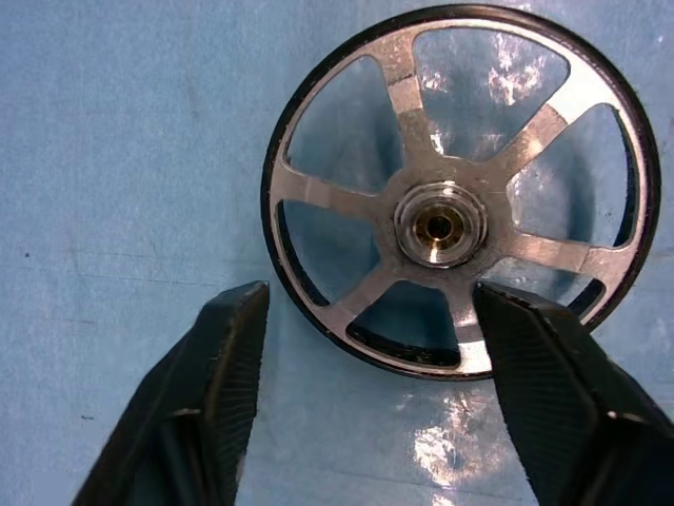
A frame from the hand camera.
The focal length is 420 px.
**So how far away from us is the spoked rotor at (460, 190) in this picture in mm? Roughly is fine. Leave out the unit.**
94

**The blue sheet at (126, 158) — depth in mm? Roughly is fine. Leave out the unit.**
137

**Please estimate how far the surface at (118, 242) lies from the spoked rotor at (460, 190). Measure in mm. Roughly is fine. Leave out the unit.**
115

